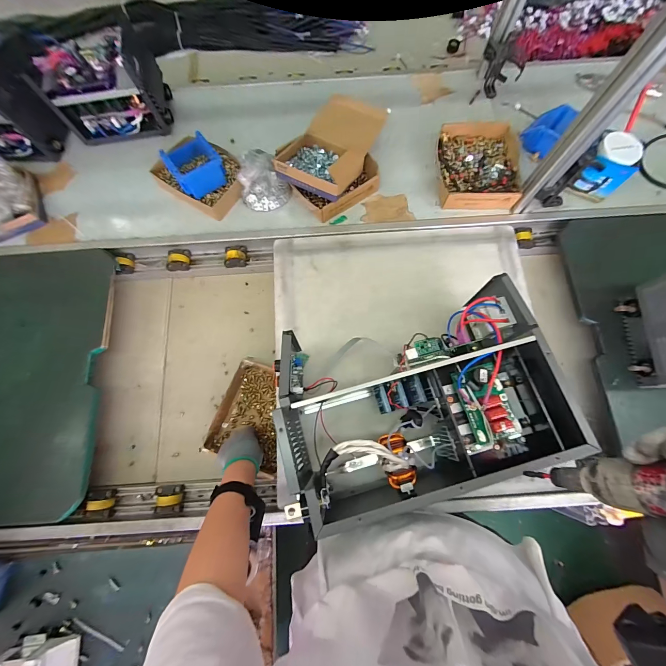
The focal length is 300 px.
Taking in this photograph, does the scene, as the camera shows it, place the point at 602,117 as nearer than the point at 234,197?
Yes

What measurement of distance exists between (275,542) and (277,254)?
874 mm

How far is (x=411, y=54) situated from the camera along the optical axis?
103.9 cm

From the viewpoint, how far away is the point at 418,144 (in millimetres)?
825

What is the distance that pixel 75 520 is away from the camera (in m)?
0.600

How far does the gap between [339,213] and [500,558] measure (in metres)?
0.719

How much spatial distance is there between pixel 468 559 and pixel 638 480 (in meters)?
0.209

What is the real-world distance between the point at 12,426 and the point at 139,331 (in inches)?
12.18

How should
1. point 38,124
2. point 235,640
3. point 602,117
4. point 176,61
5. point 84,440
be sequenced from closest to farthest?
1. point 235,640
2. point 602,117
3. point 84,440
4. point 38,124
5. point 176,61

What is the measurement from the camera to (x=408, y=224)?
77.1 centimetres

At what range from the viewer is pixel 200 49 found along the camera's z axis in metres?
1.079

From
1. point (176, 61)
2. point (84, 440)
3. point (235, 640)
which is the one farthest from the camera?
point (176, 61)

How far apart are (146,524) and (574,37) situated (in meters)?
1.836

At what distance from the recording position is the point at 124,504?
637 millimetres

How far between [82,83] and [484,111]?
102.5cm

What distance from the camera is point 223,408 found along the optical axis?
2.252ft

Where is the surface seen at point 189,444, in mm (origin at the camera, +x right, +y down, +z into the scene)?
(-335, 259, 704)

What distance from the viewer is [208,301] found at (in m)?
0.772

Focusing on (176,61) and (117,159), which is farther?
(176,61)

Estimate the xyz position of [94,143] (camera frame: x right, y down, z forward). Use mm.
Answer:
(-659, -523, 833)

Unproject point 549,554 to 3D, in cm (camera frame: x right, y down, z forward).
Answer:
(87.1, 89.2, 121.4)

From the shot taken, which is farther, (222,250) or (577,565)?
(577,565)

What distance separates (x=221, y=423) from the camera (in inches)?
27.52
